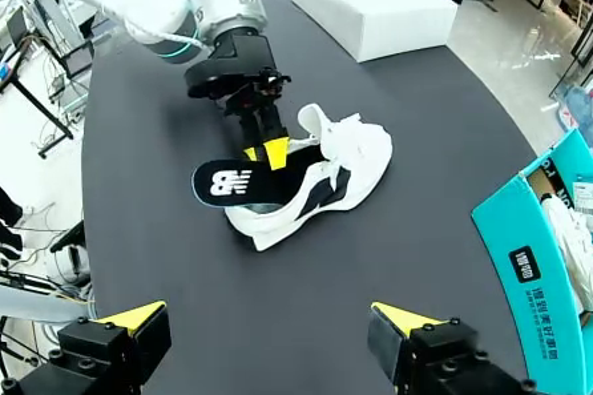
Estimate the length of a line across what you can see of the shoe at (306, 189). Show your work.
Physical size ~ 24.9 cm
Endpoints: (259, 251), (359, 120)
Size in the image = sqrt((359 - 259)**2 + (251 - 120)**2) = 165 px
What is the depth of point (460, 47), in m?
1.647
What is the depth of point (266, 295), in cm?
40.1
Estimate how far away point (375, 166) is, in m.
0.409
